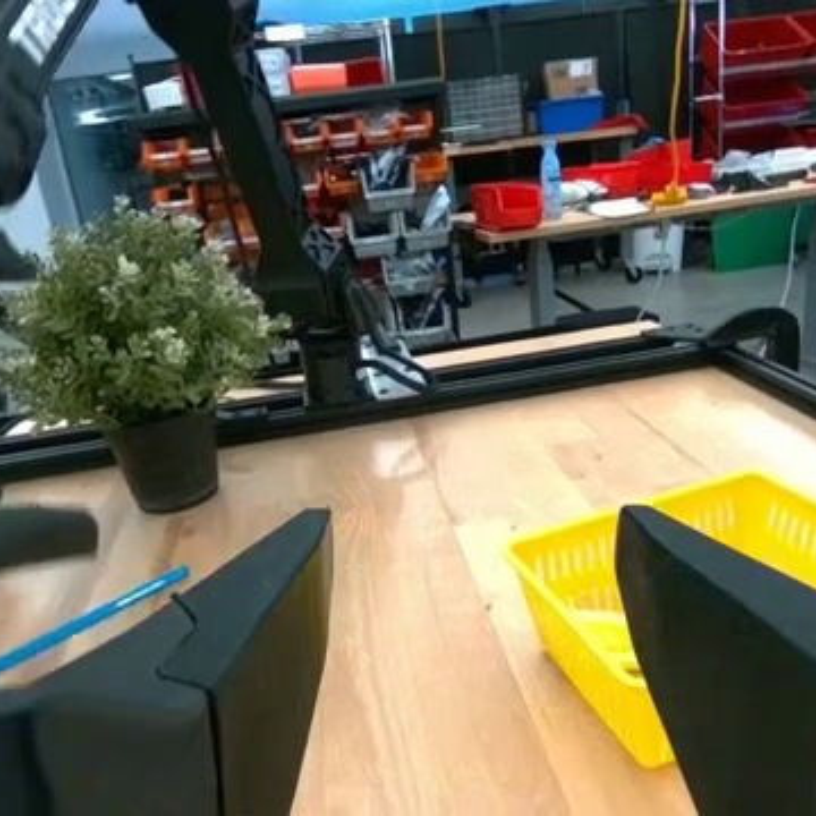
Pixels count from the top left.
Does moving the plant at pixel x=143, y=329 a short way to the left in the image take it farther from the blue pen at pixel x=19, y=656?
1. yes
2. no
2. no
Seen from the camera, in which direction would pushing the blue pen at pixel x=19, y=656 sideways first bring it nearer to the plant at pixel x=143, y=329: left or right?
1. left
2. right
2. right
